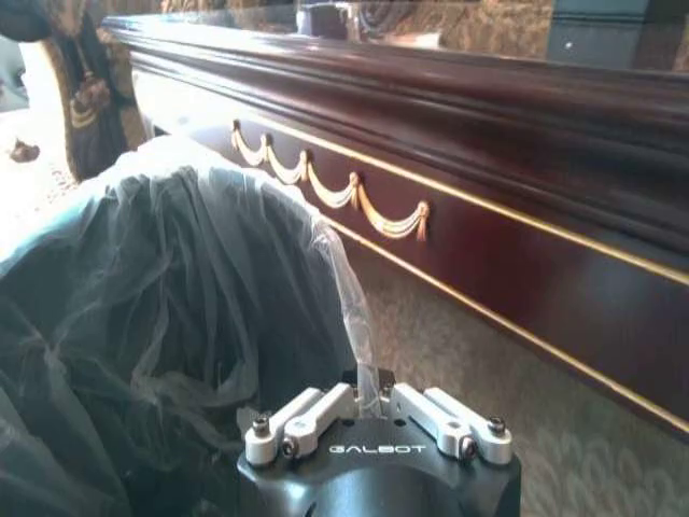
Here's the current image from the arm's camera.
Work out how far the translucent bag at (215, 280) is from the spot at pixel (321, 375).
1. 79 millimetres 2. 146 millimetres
1.
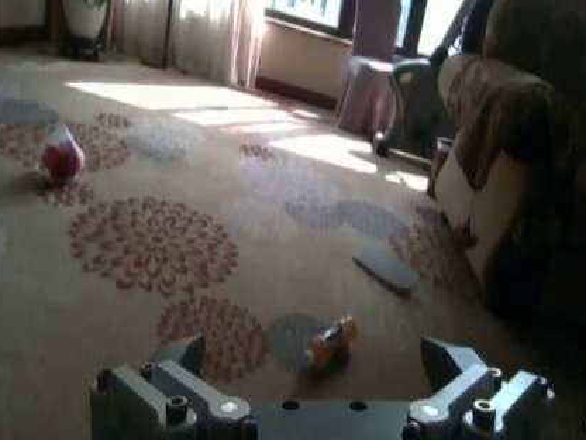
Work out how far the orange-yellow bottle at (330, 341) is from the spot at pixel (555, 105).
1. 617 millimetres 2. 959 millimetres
2.
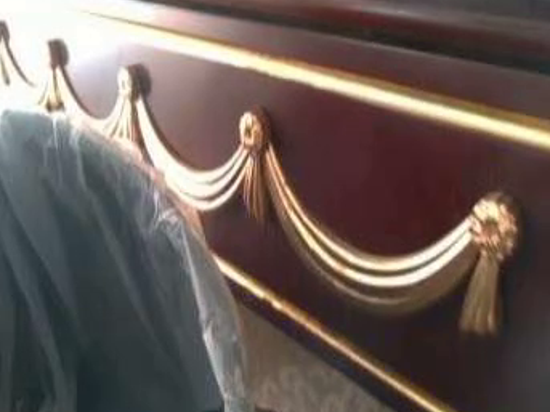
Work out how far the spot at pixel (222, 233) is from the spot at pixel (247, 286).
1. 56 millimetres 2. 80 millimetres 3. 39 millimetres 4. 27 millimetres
4.
